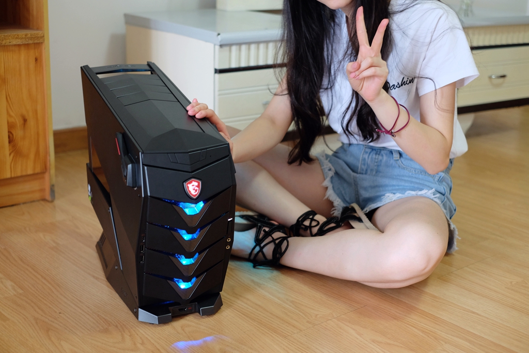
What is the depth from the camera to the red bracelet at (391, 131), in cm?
145.5
